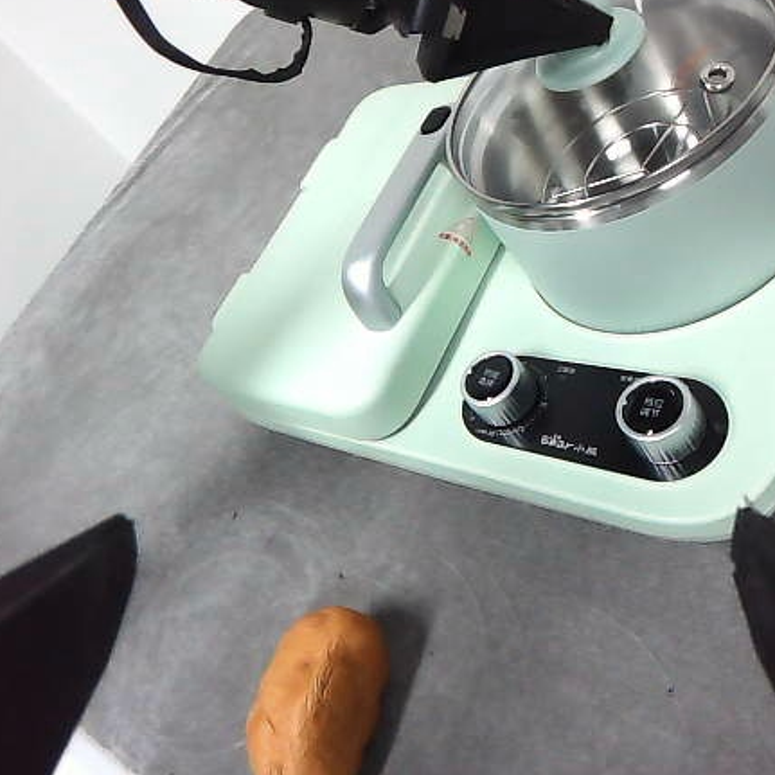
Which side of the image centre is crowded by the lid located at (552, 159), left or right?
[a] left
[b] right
b
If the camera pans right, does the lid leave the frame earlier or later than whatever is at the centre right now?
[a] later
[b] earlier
a
